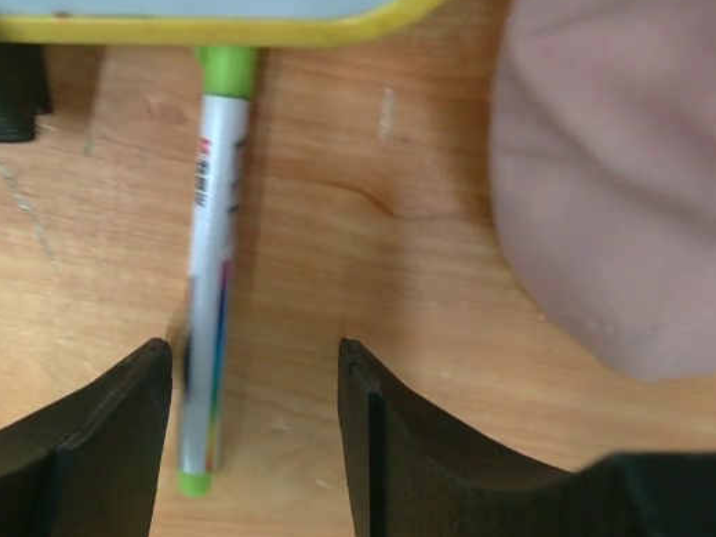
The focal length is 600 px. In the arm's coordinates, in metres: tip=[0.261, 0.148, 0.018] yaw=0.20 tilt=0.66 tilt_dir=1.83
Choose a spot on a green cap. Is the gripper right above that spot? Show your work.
Green cap: pixel (228, 61)
Where the gripper would land: (254, 350)
Gap right in the picture ≈ -0.005 m
Gap up in the picture ≈ 0.068 m
Picture right, in the arm's axes = (cos(yaw), sin(yaw)) = (cos(0.20), sin(0.20)) = (0.980, 0.199)
Picture up, in the arm's axes = (-sin(yaw), cos(yaw)) = (-0.199, 0.980)
Move = gap right * picture right + gap up * picture up = -0.005 * (0.980, 0.199) + 0.068 * (-0.199, 0.980) = (-0.018, 0.066) m
Target = tip + move = (0.261, 0.148) + (-0.018, 0.066) = (0.243, 0.214) m
Length of the move = sqrt((-0.018)^2 + 0.066^2) = 0.068 m
Lined up (within 0.02 m)? 0.068 >= 0.02, so no
